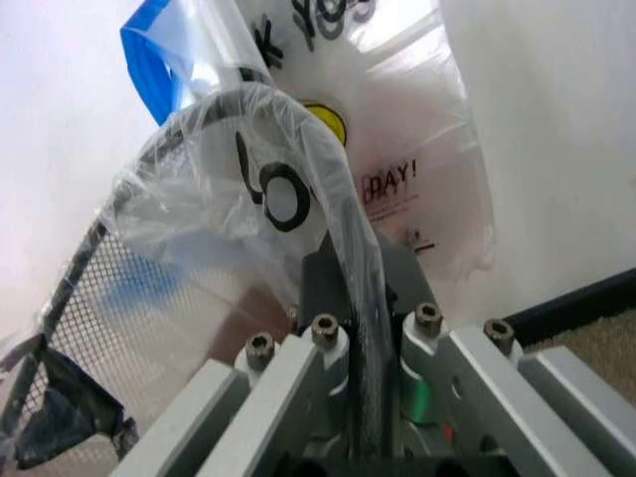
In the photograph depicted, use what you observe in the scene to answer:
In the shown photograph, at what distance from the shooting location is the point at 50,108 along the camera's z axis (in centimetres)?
38.6

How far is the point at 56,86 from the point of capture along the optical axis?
0.374 meters

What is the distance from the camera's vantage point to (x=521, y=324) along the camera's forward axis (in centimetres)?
44.9

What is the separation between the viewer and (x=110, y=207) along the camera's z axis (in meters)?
0.190

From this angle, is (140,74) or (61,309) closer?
(61,309)

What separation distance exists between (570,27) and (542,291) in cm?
24.7

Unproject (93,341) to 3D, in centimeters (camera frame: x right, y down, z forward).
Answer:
(-14.2, 4.8, 20.5)

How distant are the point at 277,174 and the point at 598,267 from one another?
0.473m

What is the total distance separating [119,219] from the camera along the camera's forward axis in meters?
0.193

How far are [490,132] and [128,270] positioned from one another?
363 mm

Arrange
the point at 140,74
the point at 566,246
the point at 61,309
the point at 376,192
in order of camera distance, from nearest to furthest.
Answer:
the point at 61,309
the point at 140,74
the point at 376,192
the point at 566,246

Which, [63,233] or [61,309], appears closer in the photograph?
[61,309]

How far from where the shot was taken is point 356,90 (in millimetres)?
306

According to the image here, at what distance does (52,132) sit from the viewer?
1.304 ft

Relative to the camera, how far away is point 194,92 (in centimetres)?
27.9

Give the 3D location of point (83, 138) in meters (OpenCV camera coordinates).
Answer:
(-0.288, -0.096, 0.398)

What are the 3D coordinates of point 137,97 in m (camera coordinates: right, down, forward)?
(-0.206, -0.125, 0.372)

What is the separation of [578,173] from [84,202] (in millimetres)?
622

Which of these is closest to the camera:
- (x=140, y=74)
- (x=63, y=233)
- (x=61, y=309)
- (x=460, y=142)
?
(x=61, y=309)

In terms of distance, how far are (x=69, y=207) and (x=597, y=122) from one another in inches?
25.77

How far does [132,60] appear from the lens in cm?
25.4

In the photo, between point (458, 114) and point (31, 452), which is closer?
point (31, 452)
